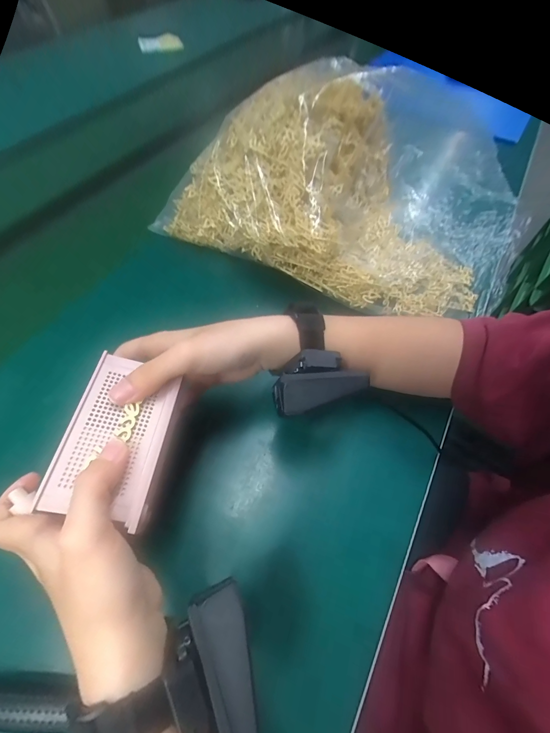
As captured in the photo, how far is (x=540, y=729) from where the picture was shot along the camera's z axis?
0.506 ft

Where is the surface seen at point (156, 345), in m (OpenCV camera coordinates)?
(-0.092, -0.016, 0.238)

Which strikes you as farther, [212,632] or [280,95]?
[280,95]

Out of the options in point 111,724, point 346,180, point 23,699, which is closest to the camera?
point 111,724

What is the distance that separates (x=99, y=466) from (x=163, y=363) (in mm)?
69

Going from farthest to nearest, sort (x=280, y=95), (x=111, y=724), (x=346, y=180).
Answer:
1. (x=346, y=180)
2. (x=280, y=95)
3. (x=111, y=724)

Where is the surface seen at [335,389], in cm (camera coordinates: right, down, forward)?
(4.3, 1.6, 22.0)

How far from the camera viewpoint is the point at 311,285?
1.208 feet

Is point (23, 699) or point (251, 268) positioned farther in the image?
point (251, 268)

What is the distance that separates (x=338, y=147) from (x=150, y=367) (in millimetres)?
352

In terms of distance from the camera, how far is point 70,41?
941mm

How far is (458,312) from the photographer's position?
1.263ft

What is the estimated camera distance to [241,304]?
480mm

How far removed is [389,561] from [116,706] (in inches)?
8.25

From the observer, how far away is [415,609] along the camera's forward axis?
0.335 m

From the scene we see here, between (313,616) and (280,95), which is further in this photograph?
(280,95)

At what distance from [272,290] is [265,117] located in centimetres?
19.5

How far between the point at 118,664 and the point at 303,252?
0.354 metres

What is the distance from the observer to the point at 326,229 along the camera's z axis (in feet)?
1.188

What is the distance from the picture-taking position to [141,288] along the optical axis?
509 mm

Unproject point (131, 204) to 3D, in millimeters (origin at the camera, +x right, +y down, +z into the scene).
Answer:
(-645, -728, 1381)

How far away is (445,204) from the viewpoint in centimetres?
45.1

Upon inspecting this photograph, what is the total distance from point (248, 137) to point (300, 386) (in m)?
0.294
